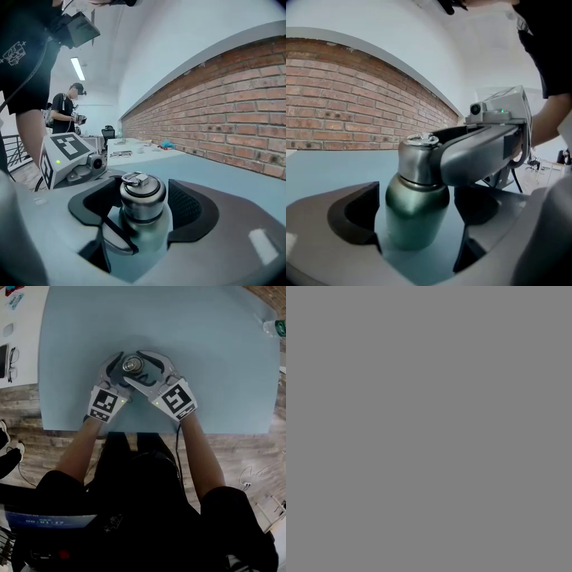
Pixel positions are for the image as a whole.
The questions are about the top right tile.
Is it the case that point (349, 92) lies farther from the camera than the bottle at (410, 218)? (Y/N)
Y
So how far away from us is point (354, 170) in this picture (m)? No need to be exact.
about 0.22 meters
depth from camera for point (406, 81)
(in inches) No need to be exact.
about 25 inches
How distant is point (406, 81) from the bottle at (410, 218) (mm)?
about 866 millimeters
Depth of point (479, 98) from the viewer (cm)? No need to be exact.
about 185 centimeters
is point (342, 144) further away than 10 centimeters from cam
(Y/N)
Y
